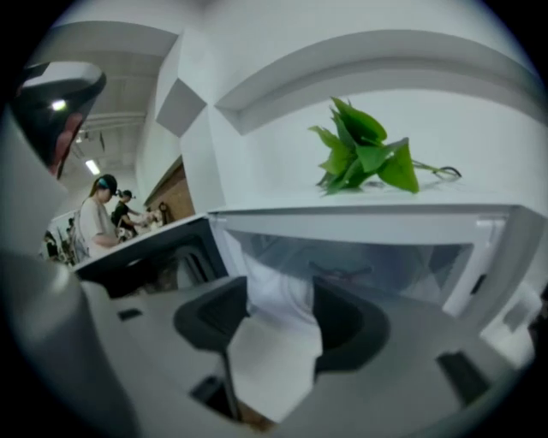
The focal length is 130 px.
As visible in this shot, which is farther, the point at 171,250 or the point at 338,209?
the point at 171,250

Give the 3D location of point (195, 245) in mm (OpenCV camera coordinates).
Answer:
(-123, 44, 177)

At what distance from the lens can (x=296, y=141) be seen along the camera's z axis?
1.681 ft

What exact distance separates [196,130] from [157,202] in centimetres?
280.8

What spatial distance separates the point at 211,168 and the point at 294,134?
1.387 ft

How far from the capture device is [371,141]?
0.123 m

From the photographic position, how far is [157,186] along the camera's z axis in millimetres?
1621

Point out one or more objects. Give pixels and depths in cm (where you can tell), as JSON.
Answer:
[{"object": "microwave", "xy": [360, 225], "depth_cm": 8.1}, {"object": "green leafy plant", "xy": [360, 155]}]

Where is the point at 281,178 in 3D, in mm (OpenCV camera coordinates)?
(26, -184, 608)

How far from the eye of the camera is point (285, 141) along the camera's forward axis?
1.766 feet

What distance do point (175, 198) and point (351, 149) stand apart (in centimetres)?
204.3

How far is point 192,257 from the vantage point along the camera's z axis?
0.176 metres

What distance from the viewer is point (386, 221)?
0.070 metres

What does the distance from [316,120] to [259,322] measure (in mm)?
675

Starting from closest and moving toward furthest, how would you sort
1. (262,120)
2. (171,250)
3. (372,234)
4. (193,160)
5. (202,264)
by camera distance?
(372,234) < (171,250) < (202,264) < (262,120) < (193,160)

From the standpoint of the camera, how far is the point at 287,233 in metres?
0.119

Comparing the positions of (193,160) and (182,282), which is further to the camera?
(193,160)

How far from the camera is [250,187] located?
709 millimetres
